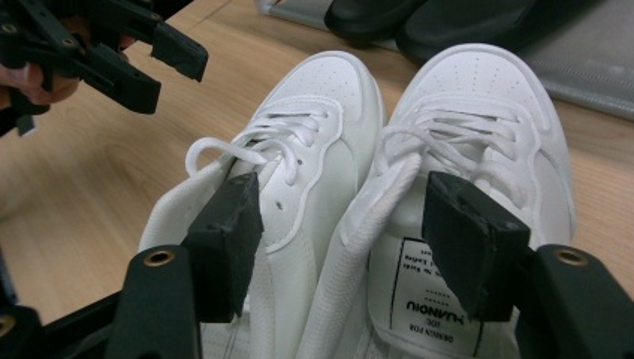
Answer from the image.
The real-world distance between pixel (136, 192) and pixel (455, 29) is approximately 30.2 cm.
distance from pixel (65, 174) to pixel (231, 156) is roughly 29.3 cm
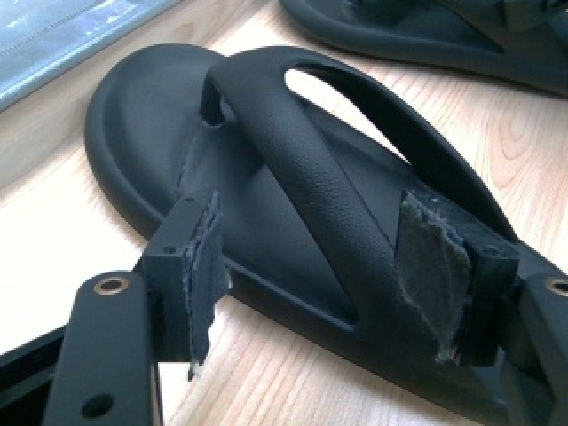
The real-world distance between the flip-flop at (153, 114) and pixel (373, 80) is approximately 10.9 cm.
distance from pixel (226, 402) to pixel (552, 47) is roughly 33.2 cm
